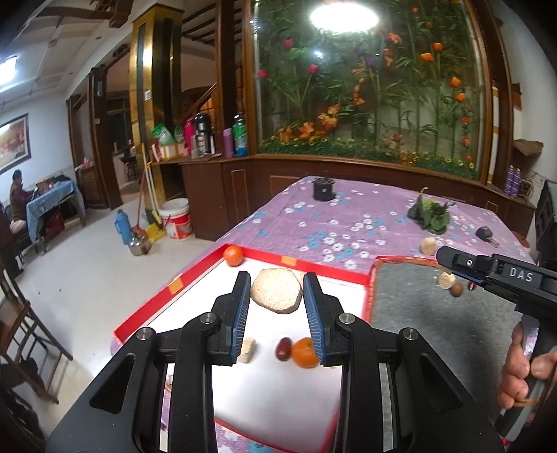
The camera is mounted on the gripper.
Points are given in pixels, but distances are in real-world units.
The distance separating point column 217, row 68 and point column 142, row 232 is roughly five feet.
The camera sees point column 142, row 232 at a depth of six feet.
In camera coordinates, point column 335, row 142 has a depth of five feet.
